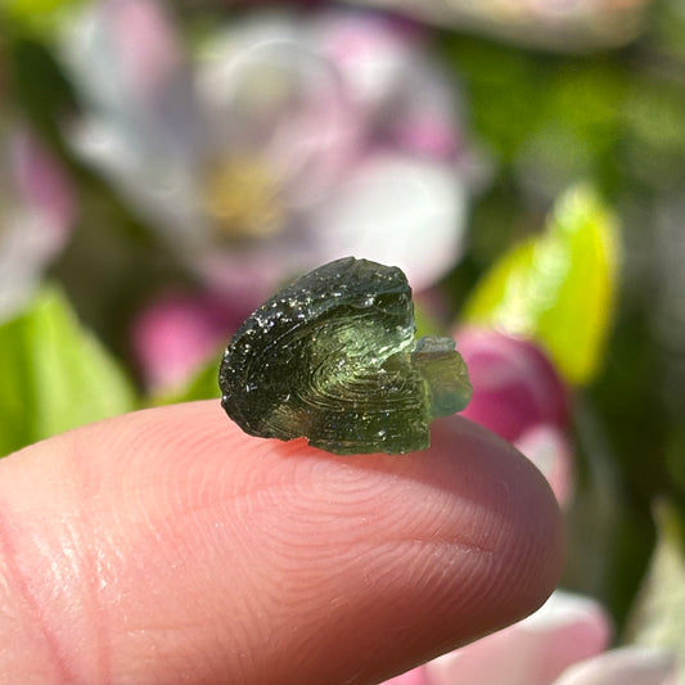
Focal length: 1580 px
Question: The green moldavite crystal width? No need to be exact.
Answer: 1 centimeter

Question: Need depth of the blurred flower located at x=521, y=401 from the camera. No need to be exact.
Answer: 9 centimeters

